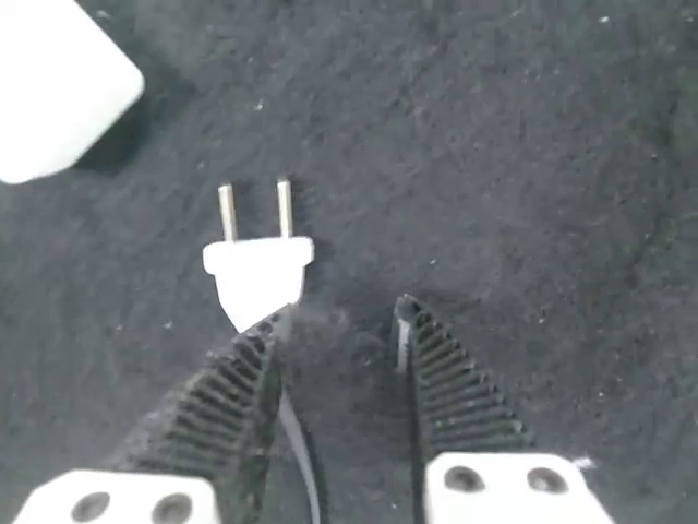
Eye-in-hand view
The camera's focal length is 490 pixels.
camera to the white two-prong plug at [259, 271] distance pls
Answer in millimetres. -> 120 mm
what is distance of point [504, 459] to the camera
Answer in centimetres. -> 7.9 cm
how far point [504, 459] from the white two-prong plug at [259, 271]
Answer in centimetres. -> 6.8 cm
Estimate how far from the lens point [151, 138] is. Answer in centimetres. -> 11.1 cm
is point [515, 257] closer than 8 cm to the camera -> No
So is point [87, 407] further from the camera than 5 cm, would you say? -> Yes
